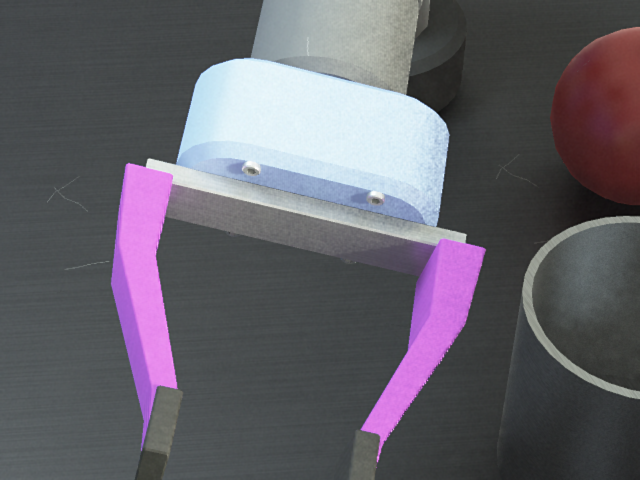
<question>Determine the distance from point [206, 257] to point [292, 217]. (in cm) Leave out the unit.</question>
<answer>20.0</answer>
<question>Is the gap between the camera and point [233, 51] smaller than 50 centimeters? Answer yes or no.</question>
<answer>No</answer>
<question>Could you check if point [133, 389] is closer to the camera than 29 centimeters? Answer yes or no.</question>
<answer>No</answer>
<question>how far between point [573, 102] and point [3, 159]
(in cm) Leave out the unit.</question>
<answer>24.3</answer>
<question>Tell me the distance from the camera to point [3, 159]. (in cm) Leave out the unit.</question>
<answer>63.2</answer>
<question>Point [630, 97] vs point [292, 217]: is the first one farther from the camera? Answer yes or no.</question>
<answer>Yes</answer>
